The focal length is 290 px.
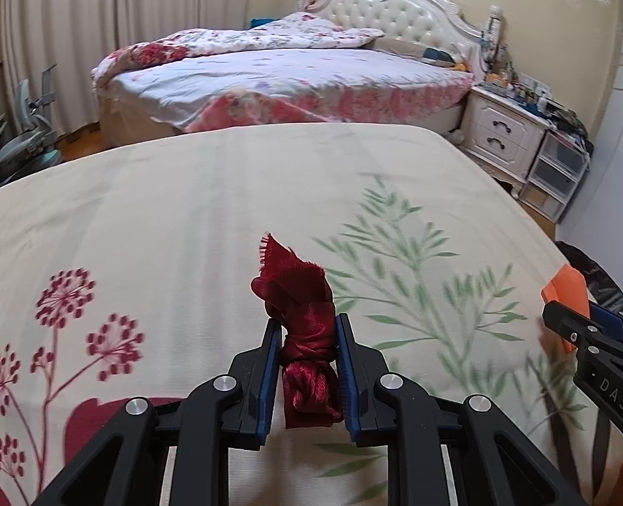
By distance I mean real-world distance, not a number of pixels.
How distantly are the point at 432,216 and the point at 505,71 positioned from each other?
2062 mm

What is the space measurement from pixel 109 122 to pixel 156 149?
171.8 centimetres

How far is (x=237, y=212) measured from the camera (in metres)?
0.226

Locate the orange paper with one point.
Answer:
[566,287]

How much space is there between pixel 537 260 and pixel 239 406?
270 millimetres

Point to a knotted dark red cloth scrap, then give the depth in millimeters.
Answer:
(303, 316), 107 millimeters

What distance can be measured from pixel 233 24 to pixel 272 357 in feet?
11.102

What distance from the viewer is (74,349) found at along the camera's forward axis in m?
0.127

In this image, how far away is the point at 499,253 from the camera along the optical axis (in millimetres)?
214

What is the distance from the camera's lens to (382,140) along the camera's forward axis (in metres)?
0.348

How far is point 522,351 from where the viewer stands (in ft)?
0.487

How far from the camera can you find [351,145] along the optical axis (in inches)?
12.89

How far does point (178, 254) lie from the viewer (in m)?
0.191

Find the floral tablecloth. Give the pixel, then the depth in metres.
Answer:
[160, 220], 0.214 metres

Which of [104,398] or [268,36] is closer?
[104,398]

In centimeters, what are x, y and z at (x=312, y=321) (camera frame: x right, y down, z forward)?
(0.0, 2.5, 10.6)

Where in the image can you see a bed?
(284, 72)

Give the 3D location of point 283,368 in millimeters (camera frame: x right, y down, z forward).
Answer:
(-10, 43, 103)

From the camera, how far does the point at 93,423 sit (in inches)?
3.96

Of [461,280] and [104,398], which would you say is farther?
[461,280]
